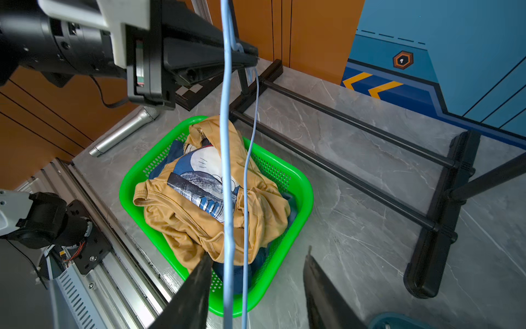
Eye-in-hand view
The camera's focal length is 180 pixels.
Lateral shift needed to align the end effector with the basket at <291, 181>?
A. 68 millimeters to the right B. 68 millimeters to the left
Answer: A. 68 millimeters to the right
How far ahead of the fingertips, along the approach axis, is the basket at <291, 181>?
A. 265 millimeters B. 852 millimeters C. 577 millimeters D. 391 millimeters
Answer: A. 265 millimeters
